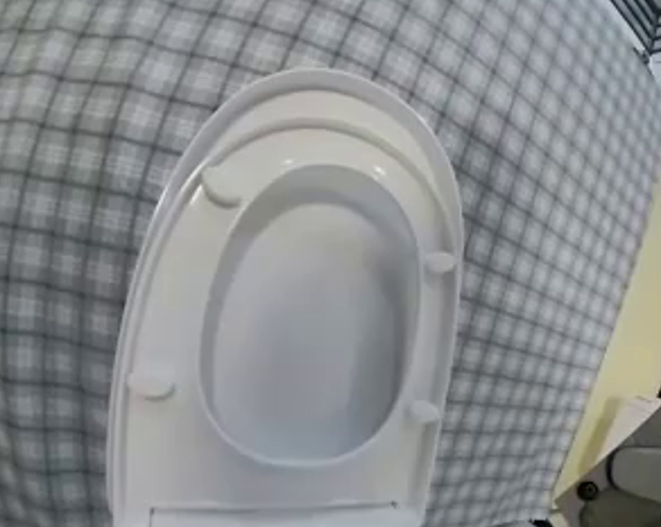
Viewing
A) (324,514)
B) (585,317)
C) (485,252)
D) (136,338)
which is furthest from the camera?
(585,317)

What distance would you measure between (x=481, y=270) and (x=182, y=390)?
2.072 ft

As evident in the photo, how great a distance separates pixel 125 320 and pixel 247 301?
0.128m

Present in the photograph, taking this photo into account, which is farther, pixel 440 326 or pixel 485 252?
pixel 485 252

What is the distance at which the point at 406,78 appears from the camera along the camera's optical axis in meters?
0.646

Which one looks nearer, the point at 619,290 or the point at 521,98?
the point at 521,98

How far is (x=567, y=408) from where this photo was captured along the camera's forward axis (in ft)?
2.814

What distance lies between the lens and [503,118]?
28.08 inches

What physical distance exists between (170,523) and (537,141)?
97.3cm

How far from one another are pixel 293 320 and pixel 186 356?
5.13 inches

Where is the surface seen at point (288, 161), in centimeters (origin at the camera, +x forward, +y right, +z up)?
(36.7, -4.3, 10.1)

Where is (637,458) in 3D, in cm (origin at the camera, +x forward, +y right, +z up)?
(10.1, 14.5, -8.5)

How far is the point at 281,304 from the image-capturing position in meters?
0.408

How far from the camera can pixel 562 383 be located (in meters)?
0.838

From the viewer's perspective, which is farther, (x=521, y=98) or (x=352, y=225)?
(x=521, y=98)

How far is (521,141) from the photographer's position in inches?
28.80

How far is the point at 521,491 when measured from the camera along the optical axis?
2.731ft

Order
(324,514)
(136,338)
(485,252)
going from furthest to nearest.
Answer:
(485,252), (324,514), (136,338)

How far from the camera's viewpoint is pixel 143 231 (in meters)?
0.568

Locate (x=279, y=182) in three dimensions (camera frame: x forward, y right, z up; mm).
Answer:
(373, -52, 82)

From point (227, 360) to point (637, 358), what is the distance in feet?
4.644

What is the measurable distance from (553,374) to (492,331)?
31.5 cm

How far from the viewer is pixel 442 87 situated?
2.188 feet
